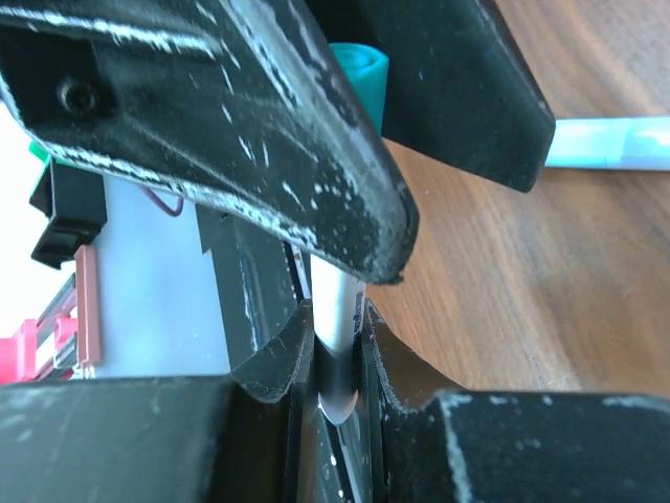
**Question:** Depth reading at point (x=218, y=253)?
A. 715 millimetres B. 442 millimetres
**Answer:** B

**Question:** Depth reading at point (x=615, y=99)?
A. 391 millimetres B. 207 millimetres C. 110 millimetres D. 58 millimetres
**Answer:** B

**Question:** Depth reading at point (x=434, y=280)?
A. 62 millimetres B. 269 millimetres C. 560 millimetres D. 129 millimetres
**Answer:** B

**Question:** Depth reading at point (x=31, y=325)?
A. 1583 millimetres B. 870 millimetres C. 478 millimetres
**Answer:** B

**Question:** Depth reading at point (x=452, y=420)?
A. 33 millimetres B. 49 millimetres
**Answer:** A

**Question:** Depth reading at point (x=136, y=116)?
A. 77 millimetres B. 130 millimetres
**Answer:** A

